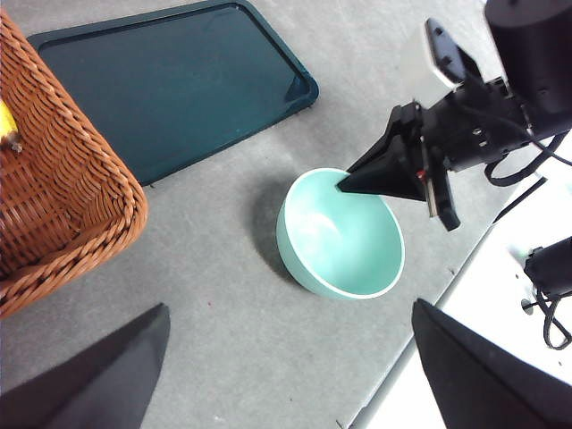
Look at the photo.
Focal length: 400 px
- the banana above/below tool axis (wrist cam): up: 2.5cm
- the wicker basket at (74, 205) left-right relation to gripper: left
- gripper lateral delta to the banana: left: 18.6cm
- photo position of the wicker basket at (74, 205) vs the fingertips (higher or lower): higher
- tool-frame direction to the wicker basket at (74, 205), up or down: down
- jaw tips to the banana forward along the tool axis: 16.3cm
